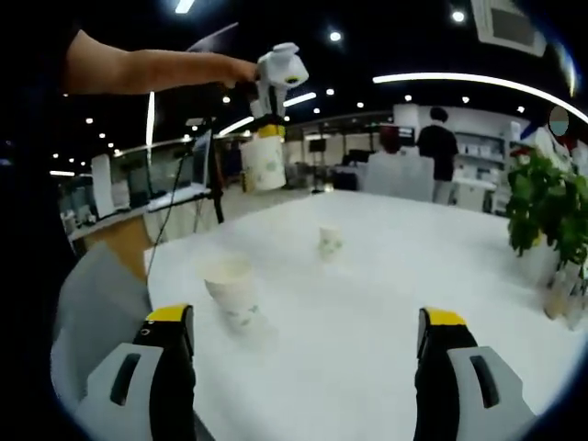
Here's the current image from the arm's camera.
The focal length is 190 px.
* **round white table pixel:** (386,302)
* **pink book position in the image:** pink book not found
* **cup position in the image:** (265,163)
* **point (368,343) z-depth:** 0.223 m
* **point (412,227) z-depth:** 0.606 m
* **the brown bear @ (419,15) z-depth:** not in this picture
